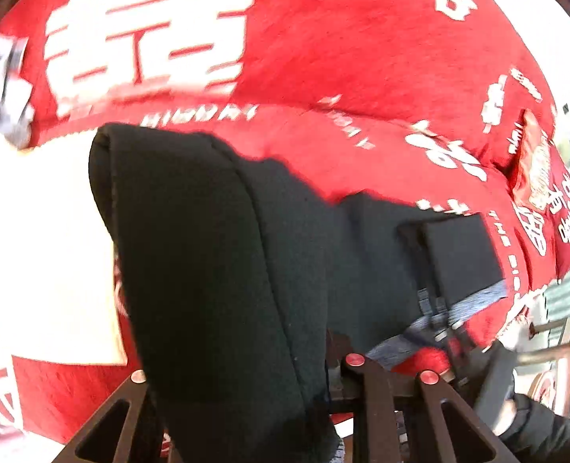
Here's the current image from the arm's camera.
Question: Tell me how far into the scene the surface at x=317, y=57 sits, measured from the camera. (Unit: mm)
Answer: Roughly 378 mm.

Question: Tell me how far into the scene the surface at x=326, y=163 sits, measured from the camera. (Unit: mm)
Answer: Roughly 334 mm.

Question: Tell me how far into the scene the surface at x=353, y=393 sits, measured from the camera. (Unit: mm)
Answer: Roughly 67 mm.

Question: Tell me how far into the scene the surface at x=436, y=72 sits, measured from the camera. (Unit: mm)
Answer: Roughly 401 mm.

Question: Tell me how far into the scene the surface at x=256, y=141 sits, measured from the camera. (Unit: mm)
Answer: Roughly 349 mm.

